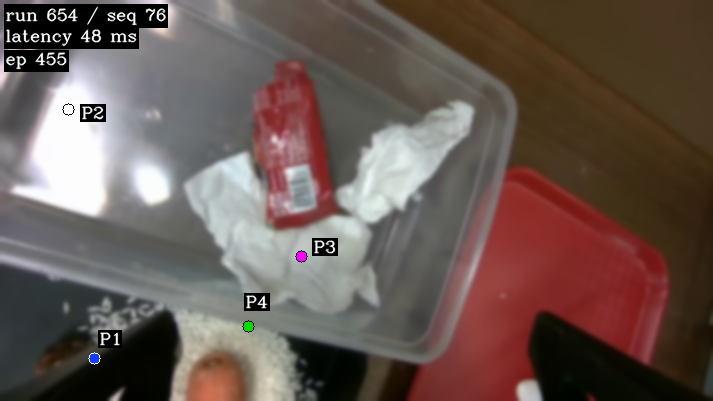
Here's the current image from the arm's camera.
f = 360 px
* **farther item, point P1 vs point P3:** point P3
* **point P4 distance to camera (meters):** 0.272
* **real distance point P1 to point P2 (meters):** 0.235
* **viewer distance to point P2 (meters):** 0.234
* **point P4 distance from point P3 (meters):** 0.069
